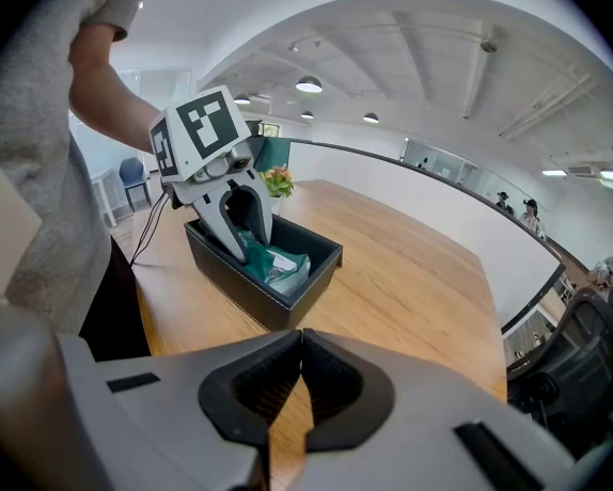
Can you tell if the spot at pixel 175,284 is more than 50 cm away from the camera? no
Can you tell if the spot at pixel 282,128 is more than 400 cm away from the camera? yes
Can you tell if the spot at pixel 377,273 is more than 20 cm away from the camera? yes
